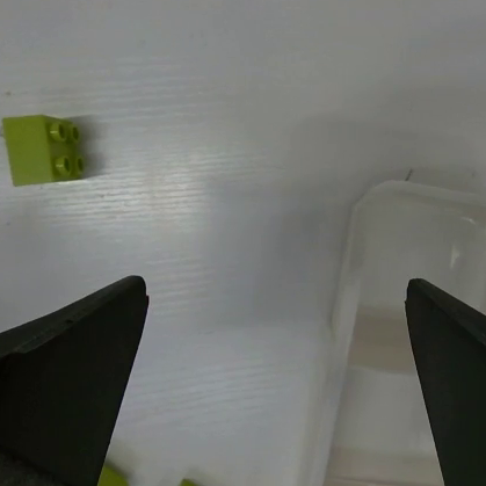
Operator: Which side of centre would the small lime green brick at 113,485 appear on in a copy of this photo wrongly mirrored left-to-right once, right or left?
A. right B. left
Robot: A. right
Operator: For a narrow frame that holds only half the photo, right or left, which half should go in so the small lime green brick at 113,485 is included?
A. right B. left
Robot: B. left
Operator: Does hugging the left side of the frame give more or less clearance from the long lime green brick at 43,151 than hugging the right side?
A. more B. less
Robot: B. less
